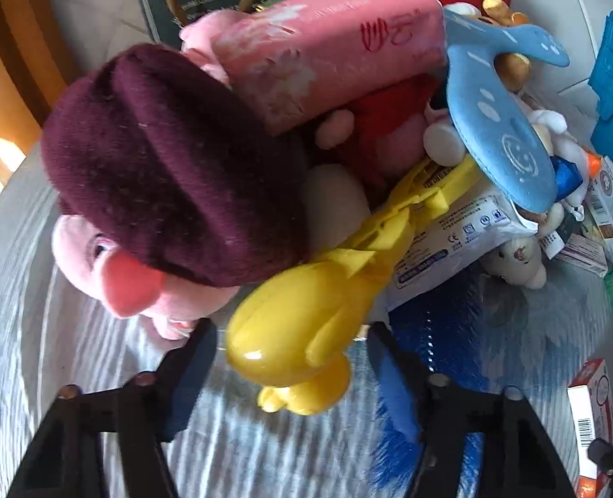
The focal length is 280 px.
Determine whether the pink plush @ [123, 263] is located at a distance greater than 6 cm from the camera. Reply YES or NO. YES
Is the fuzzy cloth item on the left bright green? No, the fuzzy cloth item on the left is dark purple or maroon.
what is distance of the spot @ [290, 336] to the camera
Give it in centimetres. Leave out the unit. 8.1
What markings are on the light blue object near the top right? White spots and a spiral
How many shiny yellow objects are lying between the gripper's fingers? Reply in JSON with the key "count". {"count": 1}
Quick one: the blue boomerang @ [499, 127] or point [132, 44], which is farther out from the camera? point [132, 44]
